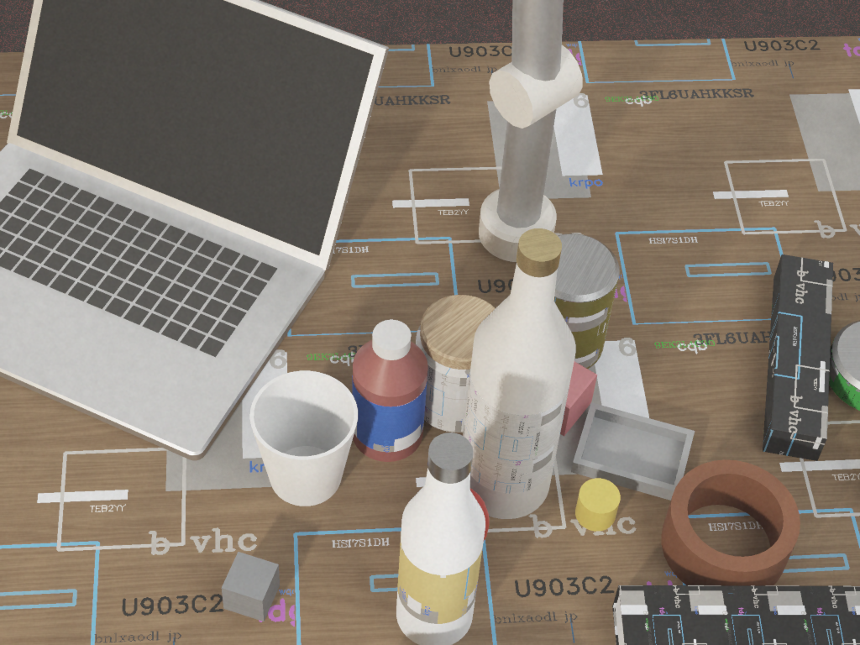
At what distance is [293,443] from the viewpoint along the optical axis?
4.447 feet

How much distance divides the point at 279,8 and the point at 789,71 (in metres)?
0.560

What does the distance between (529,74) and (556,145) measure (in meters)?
0.265

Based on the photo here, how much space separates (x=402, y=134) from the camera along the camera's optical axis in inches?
62.68

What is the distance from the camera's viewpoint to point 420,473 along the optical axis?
135.5 cm

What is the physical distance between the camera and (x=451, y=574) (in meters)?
1.167

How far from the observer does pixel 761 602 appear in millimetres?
1255

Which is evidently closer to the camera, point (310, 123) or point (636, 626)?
point (636, 626)

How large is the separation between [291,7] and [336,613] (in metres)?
1.969

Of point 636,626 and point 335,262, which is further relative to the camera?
point 335,262

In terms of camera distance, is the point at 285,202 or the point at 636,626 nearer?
the point at 636,626

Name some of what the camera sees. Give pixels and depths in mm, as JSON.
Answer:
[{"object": "cylinder", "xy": [597, 504], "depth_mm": 1311}, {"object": "bottle", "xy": [390, 393], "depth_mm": 1284}]

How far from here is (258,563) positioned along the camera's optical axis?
125.8 cm

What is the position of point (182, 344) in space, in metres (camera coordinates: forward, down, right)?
(1.409, 0.019, -0.214)

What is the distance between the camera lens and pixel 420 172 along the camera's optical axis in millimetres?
1562

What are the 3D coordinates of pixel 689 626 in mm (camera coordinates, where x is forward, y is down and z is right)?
(1240, 232, 198)

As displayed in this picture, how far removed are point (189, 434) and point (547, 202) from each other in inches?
15.60

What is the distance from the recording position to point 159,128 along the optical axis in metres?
1.487
